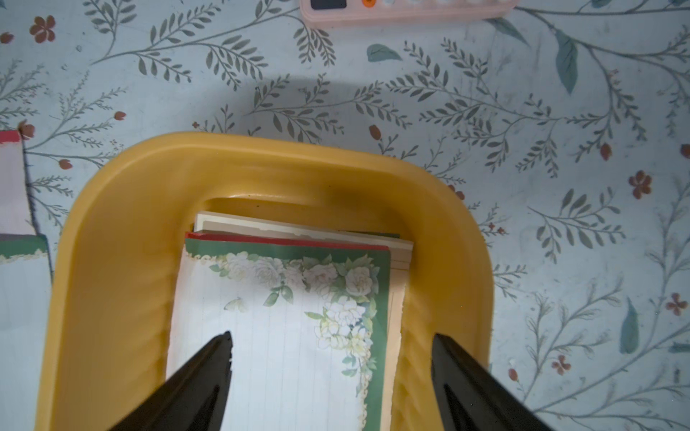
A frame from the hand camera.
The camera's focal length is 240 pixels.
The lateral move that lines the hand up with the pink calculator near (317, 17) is 0.012 metres left.
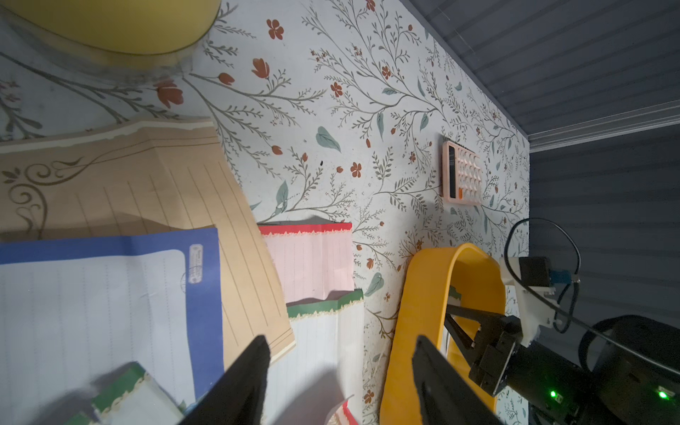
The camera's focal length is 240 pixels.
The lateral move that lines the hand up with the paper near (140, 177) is 0.120 metres left.
